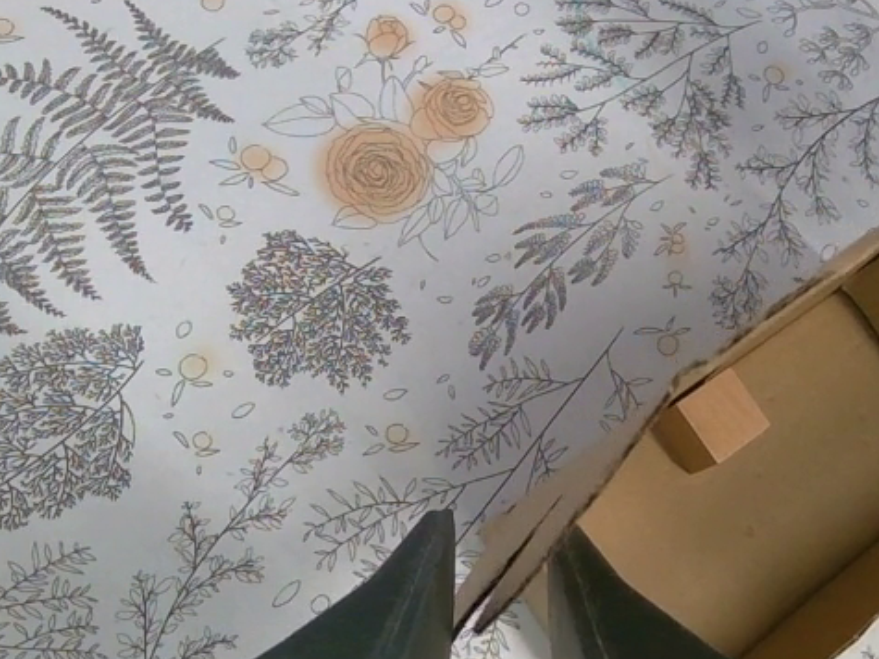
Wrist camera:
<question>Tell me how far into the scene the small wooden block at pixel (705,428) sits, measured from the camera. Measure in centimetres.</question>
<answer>Around 26.7 centimetres</answer>
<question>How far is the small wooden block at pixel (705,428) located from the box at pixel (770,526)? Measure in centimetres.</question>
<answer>Around 5.5 centimetres</answer>
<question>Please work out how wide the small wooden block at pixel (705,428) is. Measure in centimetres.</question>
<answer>Around 2.4 centimetres</answer>
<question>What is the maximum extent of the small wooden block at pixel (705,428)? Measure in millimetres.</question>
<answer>Around 35 millimetres</answer>
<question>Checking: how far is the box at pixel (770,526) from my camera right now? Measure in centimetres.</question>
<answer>Around 29.4 centimetres</answer>
